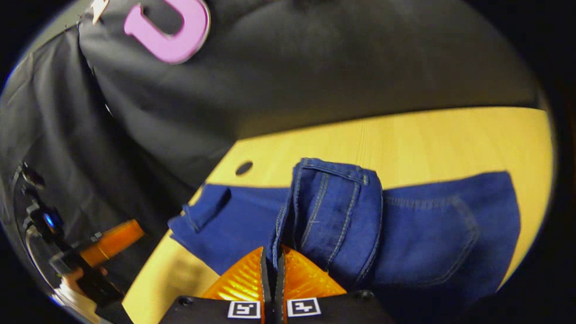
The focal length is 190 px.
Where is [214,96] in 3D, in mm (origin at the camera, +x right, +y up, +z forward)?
(-171, 178, 399)

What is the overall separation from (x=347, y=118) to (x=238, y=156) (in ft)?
0.944

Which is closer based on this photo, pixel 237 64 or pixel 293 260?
pixel 293 260

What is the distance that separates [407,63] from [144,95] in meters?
0.672

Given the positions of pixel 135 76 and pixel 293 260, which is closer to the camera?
pixel 293 260

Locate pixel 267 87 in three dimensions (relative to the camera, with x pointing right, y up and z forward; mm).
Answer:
(-39, 171, 354)

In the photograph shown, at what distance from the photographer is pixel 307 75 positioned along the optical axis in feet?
1.026

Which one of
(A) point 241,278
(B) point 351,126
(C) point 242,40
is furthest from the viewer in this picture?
(B) point 351,126

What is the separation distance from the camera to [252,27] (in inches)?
9.67

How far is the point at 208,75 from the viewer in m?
0.351

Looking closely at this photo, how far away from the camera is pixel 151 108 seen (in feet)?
1.509

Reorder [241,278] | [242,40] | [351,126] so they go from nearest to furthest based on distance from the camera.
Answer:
[241,278]
[242,40]
[351,126]

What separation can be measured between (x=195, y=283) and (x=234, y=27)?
0.512m

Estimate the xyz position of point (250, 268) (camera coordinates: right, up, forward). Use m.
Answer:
(-0.022, -0.075, 0.097)

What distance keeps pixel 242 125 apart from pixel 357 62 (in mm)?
322

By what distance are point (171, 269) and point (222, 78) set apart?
465 mm

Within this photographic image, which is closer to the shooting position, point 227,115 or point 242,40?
point 242,40

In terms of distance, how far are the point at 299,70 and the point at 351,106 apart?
126mm

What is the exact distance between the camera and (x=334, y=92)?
1.070 feet

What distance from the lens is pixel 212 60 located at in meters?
0.316

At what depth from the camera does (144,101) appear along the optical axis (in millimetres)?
440

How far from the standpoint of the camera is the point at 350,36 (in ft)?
0.745

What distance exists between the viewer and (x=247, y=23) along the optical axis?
0.786ft
